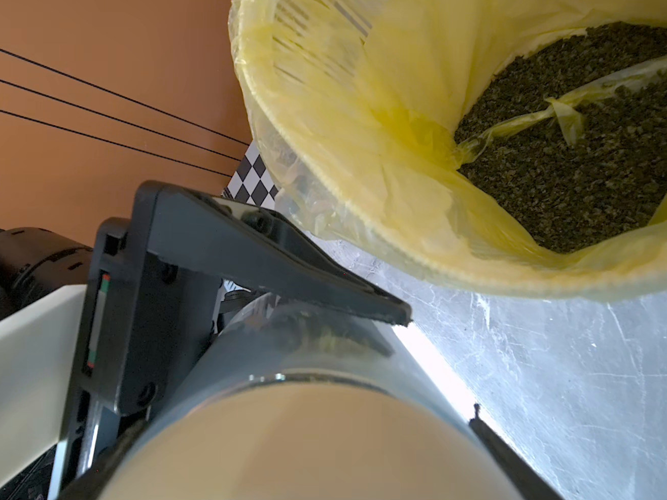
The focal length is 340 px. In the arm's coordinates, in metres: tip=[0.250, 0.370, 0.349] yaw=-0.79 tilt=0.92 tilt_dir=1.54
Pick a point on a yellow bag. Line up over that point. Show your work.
Yellow bag: pixel (375, 37)
Spot straight below the gripper: (534, 342)
Offset right in the picture ~ -0.052 m
Offset up in the picture ~ 0.219 m
Picture right, in the arm's axes = (cos(yaw), sin(yaw)) = (cos(-0.79), sin(-0.79)) = (0.704, -0.710)
Picture up, in the arm's axes = (-sin(yaw), cos(yaw)) = (0.710, 0.704)
Move = offset right * picture right + offset up * picture up = -0.052 * (0.704, -0.710) + 0.219 * (0.710, 0.704) = (0.119, 0.191) m
Goal = tip + move = (0.250, 0.370) + (0.119, 0.191) = (0.369, 0.561) m
Distance to move = sqrt(0.119**2 + 0.191**2) = 0.225 m
Lined up already (within 0.02 m)? 0.225 >= 0.02, so no
